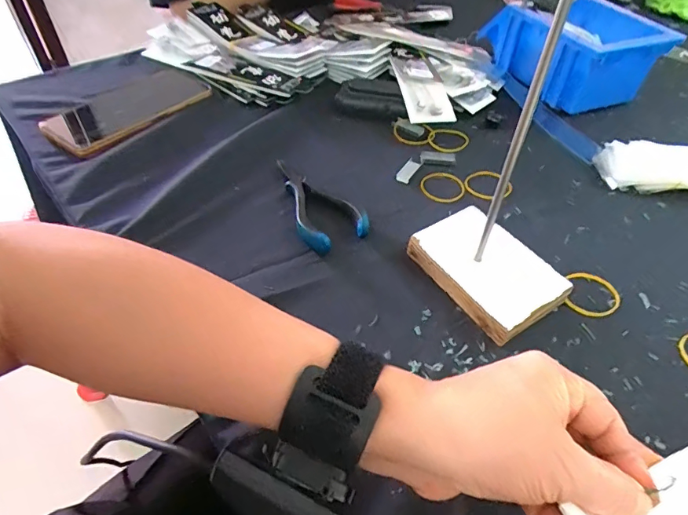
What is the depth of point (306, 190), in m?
0.374
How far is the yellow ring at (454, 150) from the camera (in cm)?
47.0
